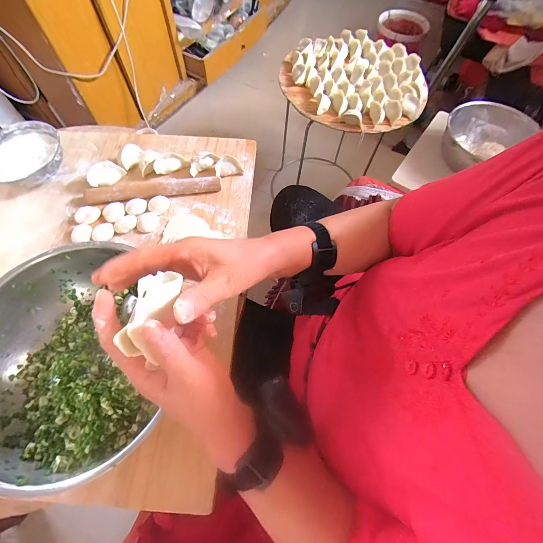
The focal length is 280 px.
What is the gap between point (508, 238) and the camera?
19.7 centimetres

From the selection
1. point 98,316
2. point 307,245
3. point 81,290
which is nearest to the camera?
point 98,316

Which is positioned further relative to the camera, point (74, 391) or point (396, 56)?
point (396, 56)

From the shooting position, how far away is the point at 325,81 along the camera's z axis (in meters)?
0.766

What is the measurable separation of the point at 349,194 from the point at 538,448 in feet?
2.110

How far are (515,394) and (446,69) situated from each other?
4.381 ft

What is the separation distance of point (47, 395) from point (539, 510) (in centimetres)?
46.5

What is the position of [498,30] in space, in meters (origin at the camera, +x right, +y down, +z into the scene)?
(0.772, -0.819, 0.957)

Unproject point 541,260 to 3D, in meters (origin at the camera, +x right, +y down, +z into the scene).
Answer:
(0.168, -0.006, 0.173)

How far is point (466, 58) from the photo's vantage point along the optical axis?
1.025 metres

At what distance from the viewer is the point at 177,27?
1.226 meters

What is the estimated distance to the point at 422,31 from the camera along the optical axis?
136.5 cm

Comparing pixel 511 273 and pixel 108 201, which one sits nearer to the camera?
pixel 511 273

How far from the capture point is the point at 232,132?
5.381 ft

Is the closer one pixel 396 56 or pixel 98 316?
pixel 98 316

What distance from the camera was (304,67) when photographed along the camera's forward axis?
0.778 meters

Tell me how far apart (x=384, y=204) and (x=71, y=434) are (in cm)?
47.4

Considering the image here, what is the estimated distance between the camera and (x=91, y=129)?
2.075 feet

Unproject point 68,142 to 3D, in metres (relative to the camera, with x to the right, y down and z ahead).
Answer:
(-0.434, -0.275, 0.594)

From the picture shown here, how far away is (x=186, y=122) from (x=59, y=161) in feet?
3.659

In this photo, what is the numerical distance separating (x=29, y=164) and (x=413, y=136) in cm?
142.5

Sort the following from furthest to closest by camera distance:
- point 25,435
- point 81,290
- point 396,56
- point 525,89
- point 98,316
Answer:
1. point 525,89
2. point 396,56
3. point 81,290
4. point 25,435
5. point 98,316

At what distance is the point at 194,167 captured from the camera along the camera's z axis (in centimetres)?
53.8
